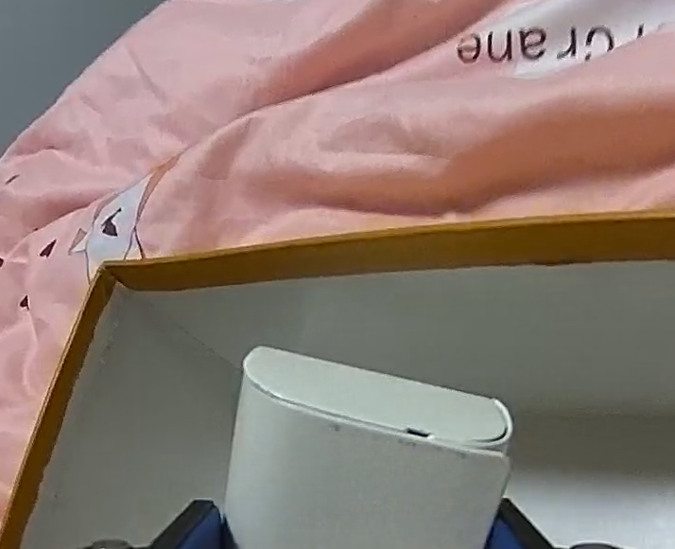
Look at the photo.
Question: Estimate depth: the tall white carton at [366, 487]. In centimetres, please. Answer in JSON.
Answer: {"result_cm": 10.6}

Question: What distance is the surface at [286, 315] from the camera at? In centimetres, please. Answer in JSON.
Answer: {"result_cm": 20.8}

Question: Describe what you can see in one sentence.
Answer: A small white carton is held between dark gripper fingers with blue pads, over an open box with a pale inside and an orange-brown rim, with wrinkled pink printed fabric behind it.

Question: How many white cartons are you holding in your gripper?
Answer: I am holding one white carton.

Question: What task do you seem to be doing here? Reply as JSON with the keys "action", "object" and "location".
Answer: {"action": "putting in or taking out", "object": "small white carton", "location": "open box with an orange-brown rim"}

